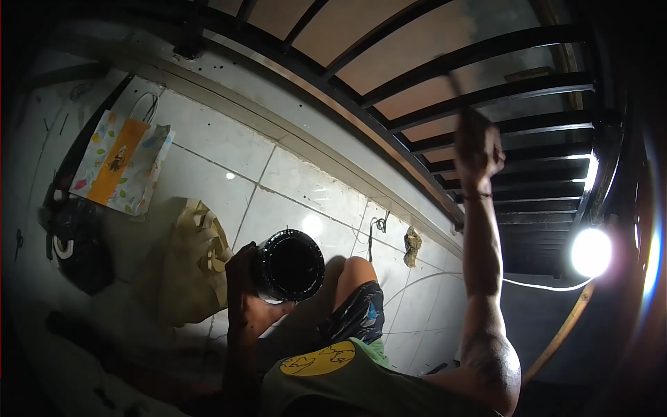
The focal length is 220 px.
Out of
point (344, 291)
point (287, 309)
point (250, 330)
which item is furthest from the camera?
point (344, 291)

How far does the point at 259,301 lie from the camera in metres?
0.268

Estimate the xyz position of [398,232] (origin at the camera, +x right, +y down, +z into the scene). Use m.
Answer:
(0.320, 0.079, 0.904)

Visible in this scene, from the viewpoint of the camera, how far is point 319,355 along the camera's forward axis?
0.347m

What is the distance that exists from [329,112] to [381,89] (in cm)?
19.9

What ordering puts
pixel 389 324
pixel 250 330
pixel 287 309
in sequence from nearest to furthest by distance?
pixel 250 330 < pixel 287 309 < pixel 389 324

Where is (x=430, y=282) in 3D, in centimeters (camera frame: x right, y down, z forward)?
(59.4, 38.1, 106.7)

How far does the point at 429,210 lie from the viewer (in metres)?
0.830

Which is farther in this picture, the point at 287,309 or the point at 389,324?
the point at 389,324

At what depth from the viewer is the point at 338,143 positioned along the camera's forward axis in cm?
56.2

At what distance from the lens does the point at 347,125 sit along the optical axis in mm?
581

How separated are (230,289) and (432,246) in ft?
3.568

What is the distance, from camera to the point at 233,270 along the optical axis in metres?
0.274

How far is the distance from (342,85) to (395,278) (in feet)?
2.638

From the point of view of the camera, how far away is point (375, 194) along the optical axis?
769 mm

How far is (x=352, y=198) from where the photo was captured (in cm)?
76.3

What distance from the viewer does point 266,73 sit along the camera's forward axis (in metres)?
0.445

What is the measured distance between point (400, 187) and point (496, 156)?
49.6 cm

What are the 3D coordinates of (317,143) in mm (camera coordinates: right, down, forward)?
(-22, -190, 549)

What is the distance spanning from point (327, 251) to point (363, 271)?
0.477 ft

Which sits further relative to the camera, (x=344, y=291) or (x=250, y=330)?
(x=344, y=291)

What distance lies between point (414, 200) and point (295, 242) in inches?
23.23
